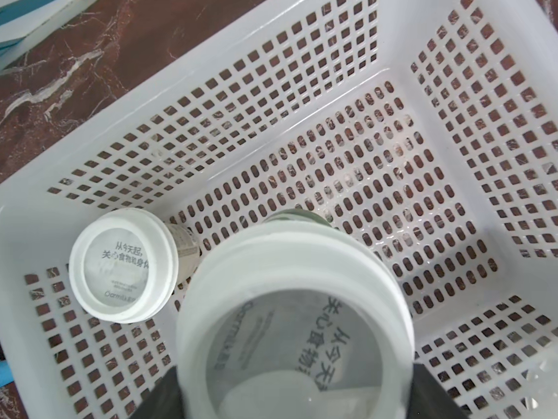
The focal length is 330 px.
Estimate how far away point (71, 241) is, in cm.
25.0
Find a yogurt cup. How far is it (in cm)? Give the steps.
Location: (133, 254)
Edge pixels: (86, 226), (169, 297)
Size in the image = sqrt((169 - 86)^2 + (297 - 226)^2) = 109 px
Physical size ≈ 6.9 cm
Distance from the camera = focal length * physical size / size in the image = 330 * 6.9 / 109 = 20.9 cm
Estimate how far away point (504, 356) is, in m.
0.206
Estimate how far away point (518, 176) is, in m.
0.217
